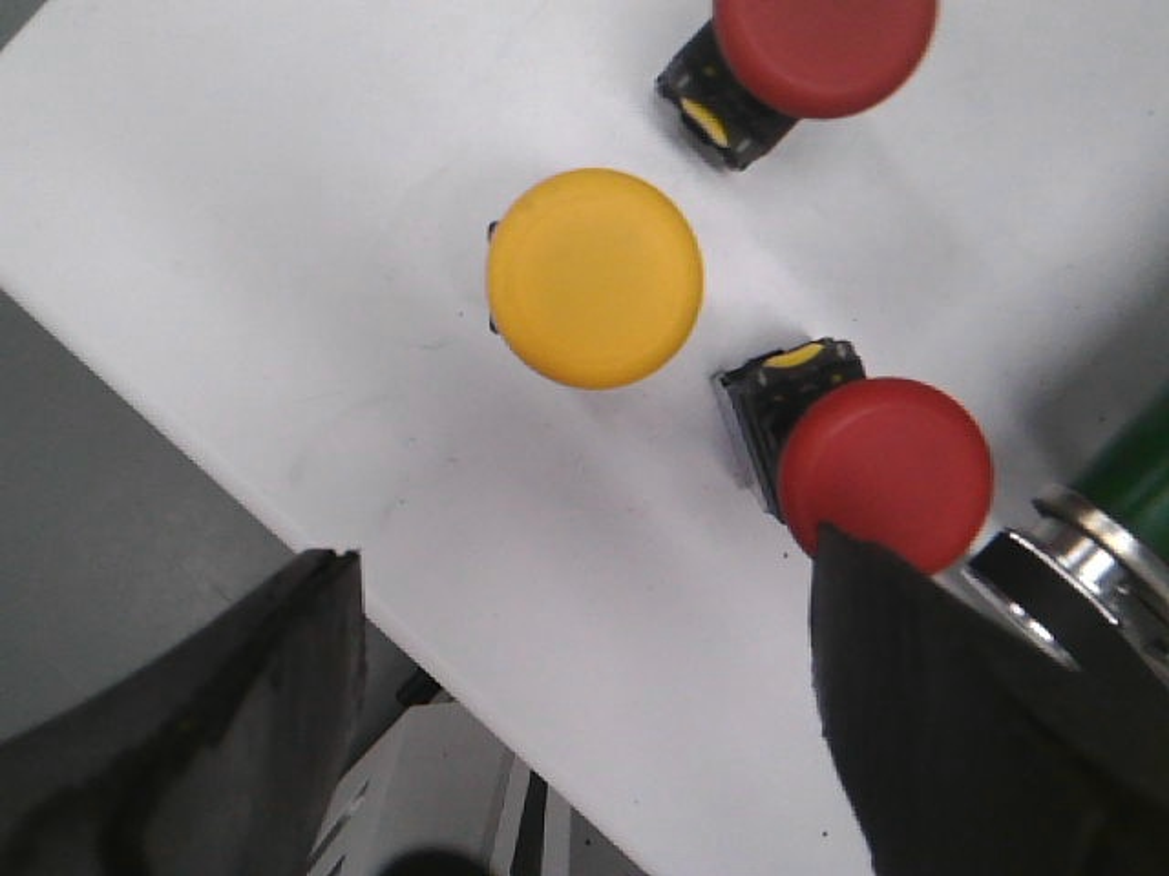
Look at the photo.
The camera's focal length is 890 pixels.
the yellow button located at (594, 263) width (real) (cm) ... 3.7
